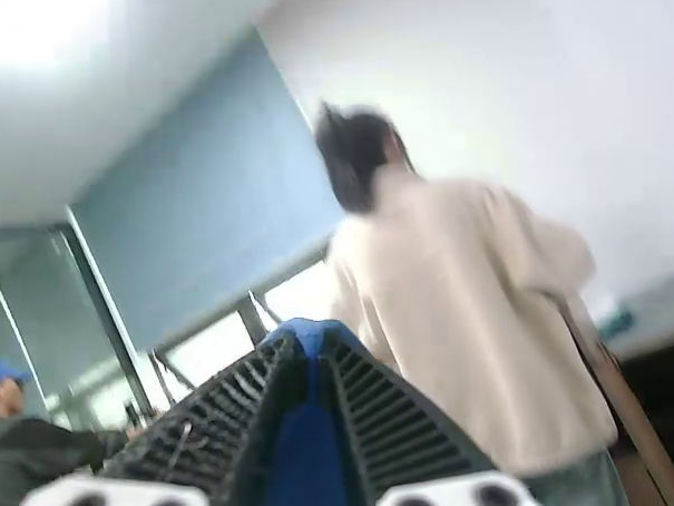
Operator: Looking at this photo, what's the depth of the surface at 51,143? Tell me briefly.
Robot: The estimated depth of the surface at 51,143 from the camera is 2405 millimetres.
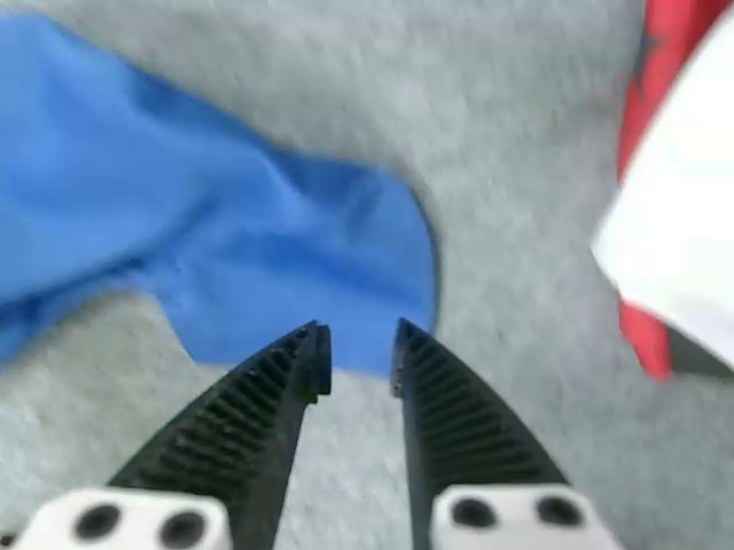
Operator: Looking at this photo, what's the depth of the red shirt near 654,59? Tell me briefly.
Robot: The estimated depth of the red shirt near 654,59 from the camera is 165 millimetres.
